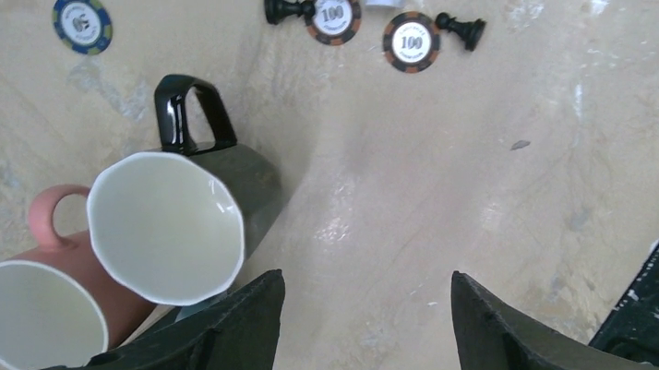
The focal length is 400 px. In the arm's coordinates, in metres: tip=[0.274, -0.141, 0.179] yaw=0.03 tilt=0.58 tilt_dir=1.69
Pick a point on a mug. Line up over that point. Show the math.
Mug: at (228, 159)
Going straight down, the gripper lands at: (389, 191)
Gap right in the image ≈ -0.089 m
Gap up in the image ≈ 0.035 m
Image right, in the arm's axes = (cos(yaw), sin(yaw)) = (cos(0.03), sin(0.03)) = (1.000, 0.030)
Image up, in the arm's axes = (-sin(yaw), cos(yaw)) = (-0.030, 1.000)
Move = gap right × image right + gap up × image up = -0.089 × (1.000, 0.030) + 0.035 × (-0.030, 1.000) = (-0.090, 0.032) m
Target = tip + move = (0.274, -0.141) + (-0.090, 0.032) = (0.184, -0.109) m
Length of the move = √((-0.090)² + 0.032²) = 0.096 m
Already lined up (within 0.02 m)? 0.096 ≥ 0.02, so no
